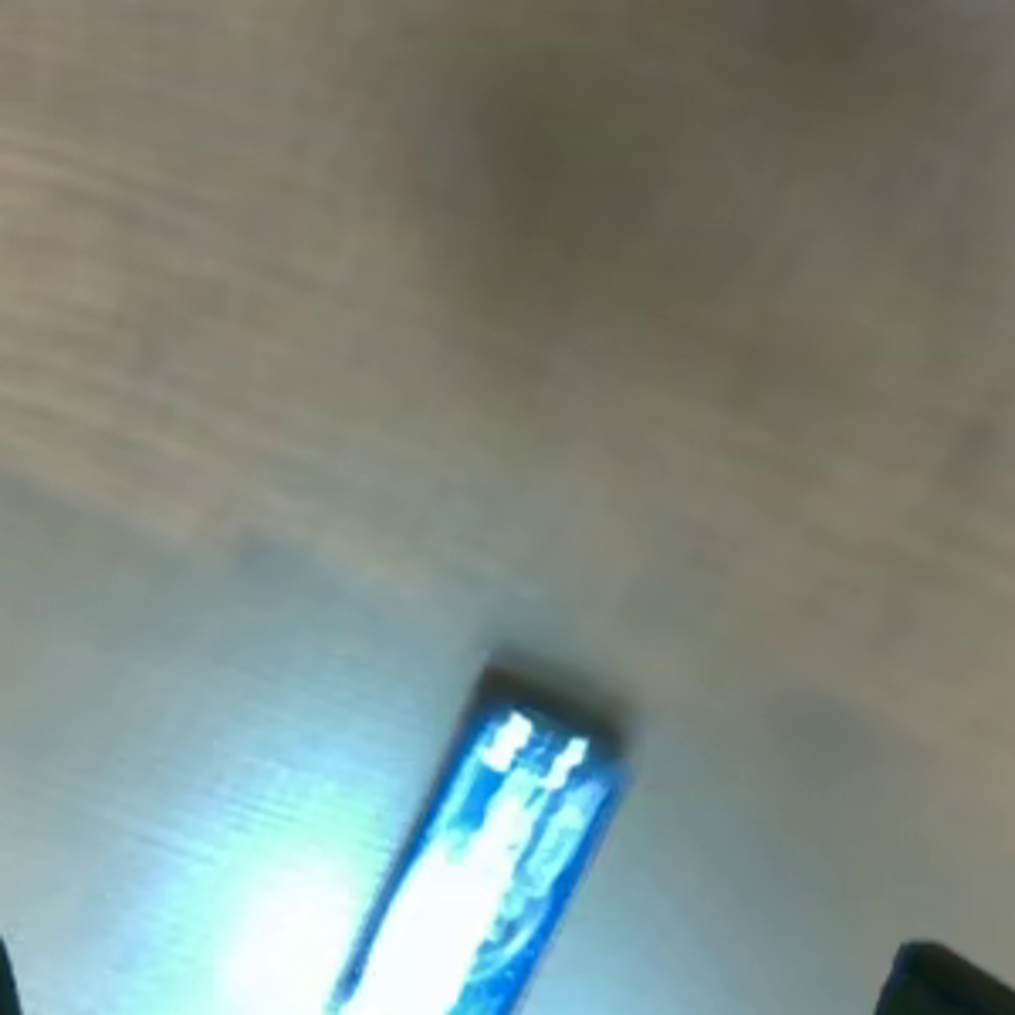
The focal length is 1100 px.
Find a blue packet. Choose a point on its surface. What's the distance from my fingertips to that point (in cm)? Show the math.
Where the fingertips would meet: pixel (427, 998), depth: about 9.5 cm
Blue packet: pixel (485, 877), depth: about 24.5 cm
Forward = object depth - fingertip depth = 24.5 - 9.5 = 15.0 cm
Right of the fingertips: about 1.1 cm
Down from the fingertips: about 2.6 cm
Distance = sqrt(forward^2 + right^2 + down^2) = sqrt(15.0^2 + 1.1^2 + 2.6^2) = 15.3 cm
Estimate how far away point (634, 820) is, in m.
0.27
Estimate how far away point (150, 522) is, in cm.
26.6
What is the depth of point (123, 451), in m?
0.27
